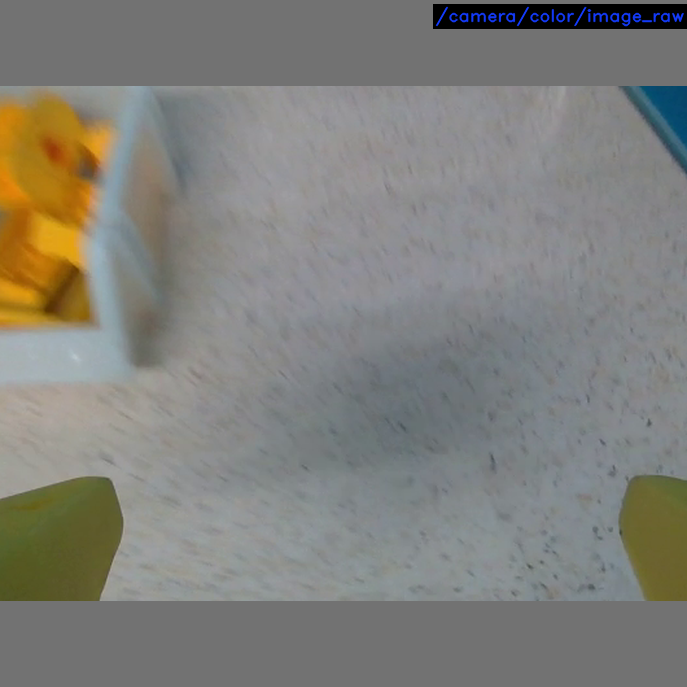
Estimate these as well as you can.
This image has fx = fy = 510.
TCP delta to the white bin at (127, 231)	Left 0.114 meters; up 0.000 meters; forward 0.167 meters
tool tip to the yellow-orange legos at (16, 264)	0.277 meters
